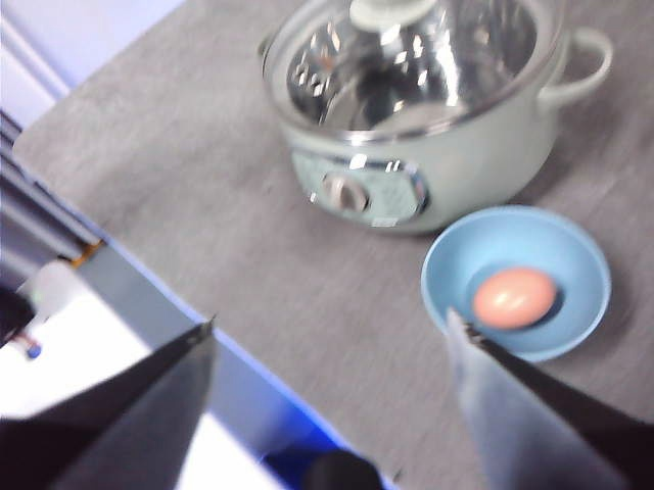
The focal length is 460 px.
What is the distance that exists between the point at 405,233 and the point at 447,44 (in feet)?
0.612

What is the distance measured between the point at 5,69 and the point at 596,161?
4.704 feet

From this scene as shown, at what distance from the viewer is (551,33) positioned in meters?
0.319

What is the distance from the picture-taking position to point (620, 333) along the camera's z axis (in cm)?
33.2

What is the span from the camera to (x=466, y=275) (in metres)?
0.371

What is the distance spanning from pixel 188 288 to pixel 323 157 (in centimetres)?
21.8

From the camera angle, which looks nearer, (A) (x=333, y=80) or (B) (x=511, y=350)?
(B) (x=511, y=350)

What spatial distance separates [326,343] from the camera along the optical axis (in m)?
0.392

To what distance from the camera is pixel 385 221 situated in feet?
1.204

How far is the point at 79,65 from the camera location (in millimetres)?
1331

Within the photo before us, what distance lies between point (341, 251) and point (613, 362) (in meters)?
0.233

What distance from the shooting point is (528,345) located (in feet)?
1.082

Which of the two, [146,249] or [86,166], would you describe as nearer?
[146,249]

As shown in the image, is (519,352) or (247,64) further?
(247,64)

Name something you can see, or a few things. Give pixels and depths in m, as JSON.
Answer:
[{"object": "plate", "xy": [572, 256], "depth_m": 0.338}, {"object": "egg", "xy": [514, 299], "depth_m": 0.331}]

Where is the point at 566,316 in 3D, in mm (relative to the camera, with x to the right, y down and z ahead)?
(164, 52, 329)

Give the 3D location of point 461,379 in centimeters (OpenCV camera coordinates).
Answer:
(3.3, 3.6, 12.1)

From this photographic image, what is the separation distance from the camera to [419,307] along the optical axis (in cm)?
38.5
